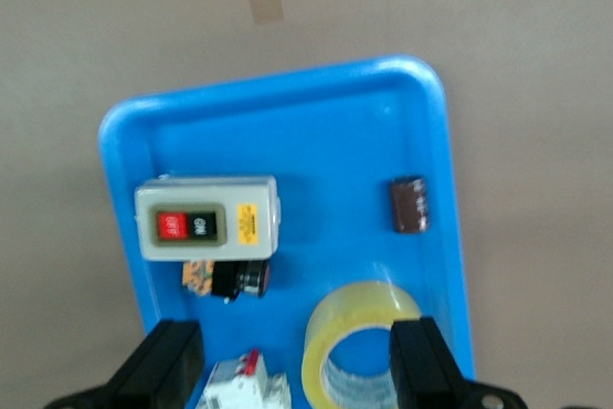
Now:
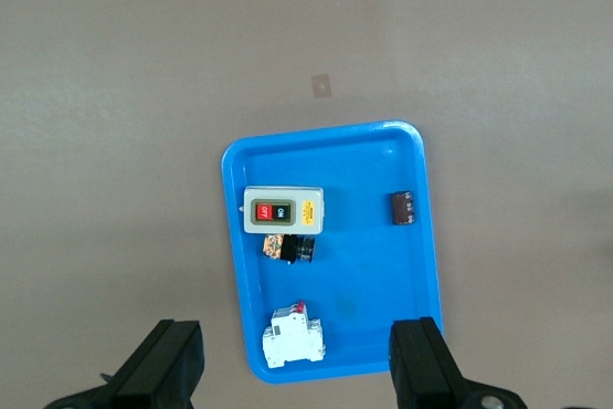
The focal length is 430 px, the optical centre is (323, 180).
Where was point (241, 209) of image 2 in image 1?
[136, 220]
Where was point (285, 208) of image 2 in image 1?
[208, 218]
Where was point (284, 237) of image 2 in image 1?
[214, 262]
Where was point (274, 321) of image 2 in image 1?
[210, 389]
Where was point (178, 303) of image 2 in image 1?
[64, 360]
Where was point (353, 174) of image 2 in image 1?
[328, 150]
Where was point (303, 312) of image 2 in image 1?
[255, 372]
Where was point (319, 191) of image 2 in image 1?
[267, 185]
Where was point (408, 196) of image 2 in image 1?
[418, 186]
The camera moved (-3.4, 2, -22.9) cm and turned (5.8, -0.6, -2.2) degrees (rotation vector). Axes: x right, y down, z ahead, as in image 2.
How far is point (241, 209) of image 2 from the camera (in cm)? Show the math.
Match in image 1: (136, 220)
Lens distortion: small
With the camera's turn undone = (136, 220) rotated by (-5.8, 0.6, 2.2) degrees = (137, 257)
Disparity in x = 137 - 241 = -104 px
Pixels from centre = 137 - 323 = -186 px
Depth = (focal length × move right - pixels from centre × move ahead) / disparity = (430 × (-3.4) - (-186) × (-22.9)) / (-104) = (-1462 - 4259.4) / (-104) = -5721.4 / (-104) = 55.0 cm
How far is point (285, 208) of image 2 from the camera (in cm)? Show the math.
Match in image 1: (208, 218)
Lens distortion: small
With the camera's turn undone = (208, 218) rotated by (-5.8, 0.6, 2.2) degrees = (209, 258)
Disparity in x = 209 - 285 = -76 px
Pixels from centre = 209 - 323 = -114 px
Depth = (focal length × move right - pixels from centre × move ahead) / disparity = (430 × (-3.4) - (-114) × (-22.9)) / (-76) = (-1462 - 2610.6) / (-76) = -4072.6 / (-76) = 53.6 cm
